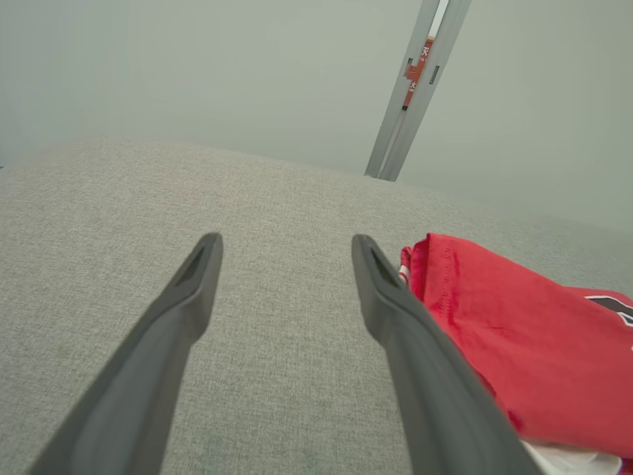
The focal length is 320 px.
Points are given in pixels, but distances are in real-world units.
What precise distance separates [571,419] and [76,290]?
0.969 ft

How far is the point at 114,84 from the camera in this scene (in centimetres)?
64.0

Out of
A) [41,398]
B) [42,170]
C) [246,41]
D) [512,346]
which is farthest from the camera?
[246,41]

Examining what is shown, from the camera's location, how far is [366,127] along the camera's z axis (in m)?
0.721

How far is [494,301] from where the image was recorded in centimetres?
22.3

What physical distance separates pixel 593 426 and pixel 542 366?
0.034 metres

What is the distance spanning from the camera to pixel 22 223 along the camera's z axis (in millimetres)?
233

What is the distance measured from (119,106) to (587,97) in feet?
3.270

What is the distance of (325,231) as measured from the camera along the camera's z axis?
0.311 metres

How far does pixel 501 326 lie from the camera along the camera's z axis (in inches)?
8.46

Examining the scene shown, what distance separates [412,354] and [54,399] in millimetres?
183

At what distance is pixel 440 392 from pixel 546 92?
0.823 metres

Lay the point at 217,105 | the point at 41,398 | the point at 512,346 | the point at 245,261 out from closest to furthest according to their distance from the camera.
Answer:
the point at 41,398
the point at 512,346
the point at 245,261
the point at 217,105

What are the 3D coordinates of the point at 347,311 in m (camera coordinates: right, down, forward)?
(0.022, 0.053, 0.239)

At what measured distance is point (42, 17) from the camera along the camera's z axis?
1.820ft

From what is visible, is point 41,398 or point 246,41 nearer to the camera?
point 41,398

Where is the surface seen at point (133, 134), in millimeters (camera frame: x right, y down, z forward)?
(-434, -246, 706)

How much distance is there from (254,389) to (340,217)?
0.654ft

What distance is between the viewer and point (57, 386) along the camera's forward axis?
153 mm

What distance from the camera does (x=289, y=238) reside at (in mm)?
290

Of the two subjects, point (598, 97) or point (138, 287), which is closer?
point (138, 287)

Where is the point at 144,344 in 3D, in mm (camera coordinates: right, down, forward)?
(-35, 22, 63)
